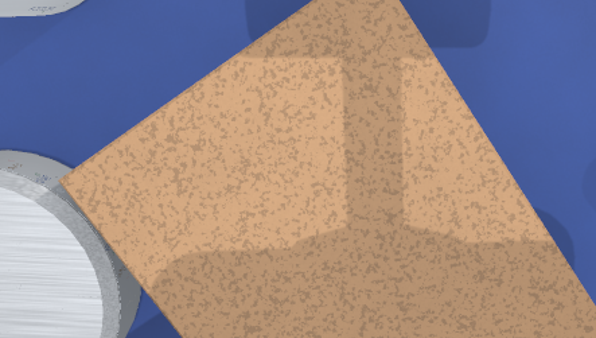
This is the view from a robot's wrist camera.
Q: From where the camera sits, does the point at (84, 66) lie nearer than the box at (345, 241)? Reply YES or NO.
A: NO
Q: From where the camera sits, does the point at (450, 150) lie nearer than the point at (589, 20)? Reply YES or NO.
A: YES
Q: How much distance separates the camera from the point at (225, 232) (meters)?
A: 0.239
Q: If you measured straight from the point at (589, 20) to the point at (84, 66) with a ruler, what would you get (meters)?
A: 0.165
